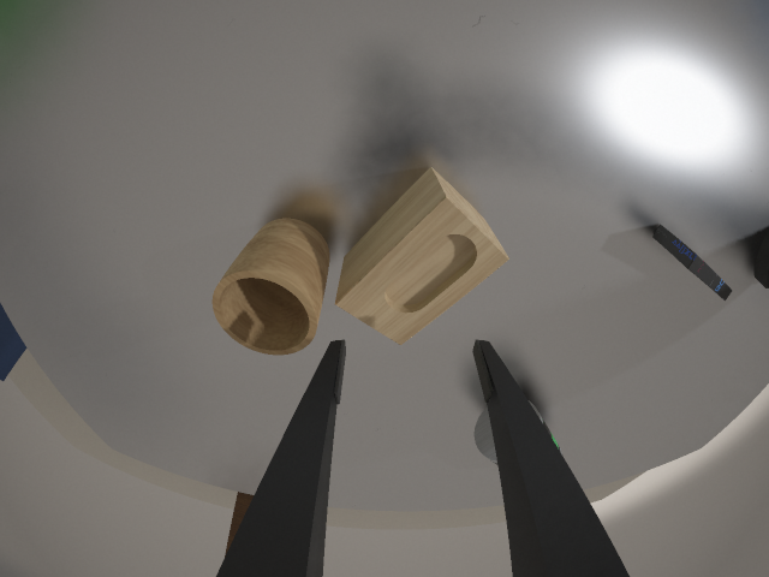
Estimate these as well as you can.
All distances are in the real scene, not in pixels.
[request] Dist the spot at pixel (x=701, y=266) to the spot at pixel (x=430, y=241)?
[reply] 18.0 centimetres
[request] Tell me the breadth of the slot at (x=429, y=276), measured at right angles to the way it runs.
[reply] 2.0 centimetres
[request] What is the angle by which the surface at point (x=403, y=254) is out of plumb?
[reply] 90 degrees
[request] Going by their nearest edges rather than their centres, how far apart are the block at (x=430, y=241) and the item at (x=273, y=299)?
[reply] 0.6 centimetres
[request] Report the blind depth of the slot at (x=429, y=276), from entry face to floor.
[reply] 0.5 centimetres
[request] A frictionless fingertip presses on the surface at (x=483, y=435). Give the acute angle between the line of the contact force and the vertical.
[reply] 90 degrees
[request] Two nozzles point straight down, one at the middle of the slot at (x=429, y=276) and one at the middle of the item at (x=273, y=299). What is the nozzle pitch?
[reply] 7.3 centimetres
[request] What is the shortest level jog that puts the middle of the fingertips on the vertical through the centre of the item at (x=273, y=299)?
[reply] 6.3 centimetres
